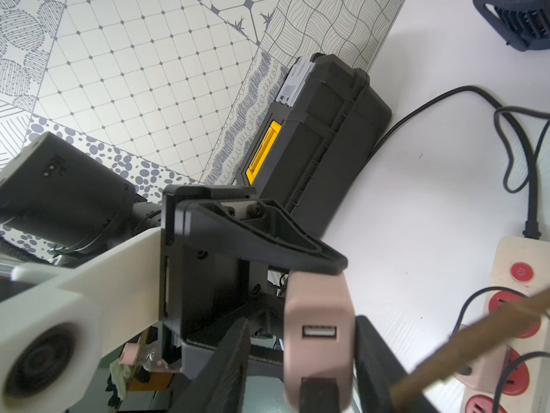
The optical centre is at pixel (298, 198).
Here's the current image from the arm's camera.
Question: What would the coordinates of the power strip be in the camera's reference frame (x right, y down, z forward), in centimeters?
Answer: (21.5, 6.0, 22.1)

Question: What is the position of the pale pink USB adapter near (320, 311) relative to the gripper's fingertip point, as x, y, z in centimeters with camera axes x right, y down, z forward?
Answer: (0.7, -1.2, -0.9)

